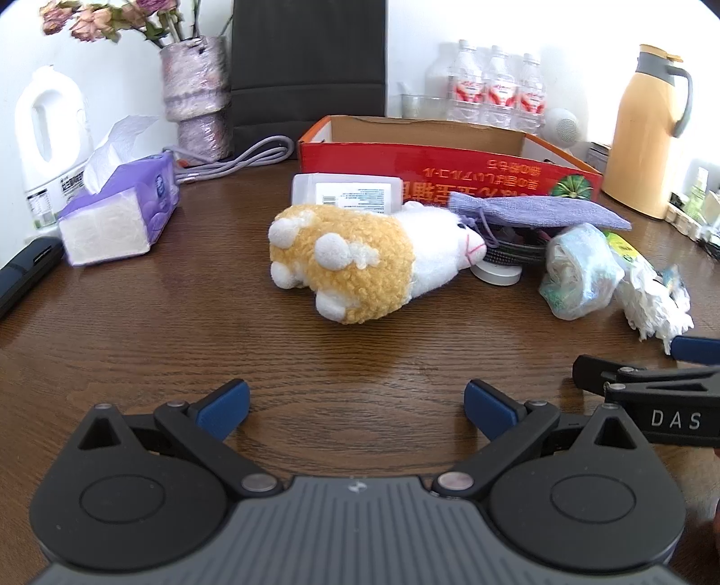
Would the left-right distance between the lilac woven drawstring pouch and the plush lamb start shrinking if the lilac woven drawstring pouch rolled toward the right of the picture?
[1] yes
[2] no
2
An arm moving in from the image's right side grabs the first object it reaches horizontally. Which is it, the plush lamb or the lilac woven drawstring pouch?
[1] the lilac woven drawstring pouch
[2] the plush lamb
1
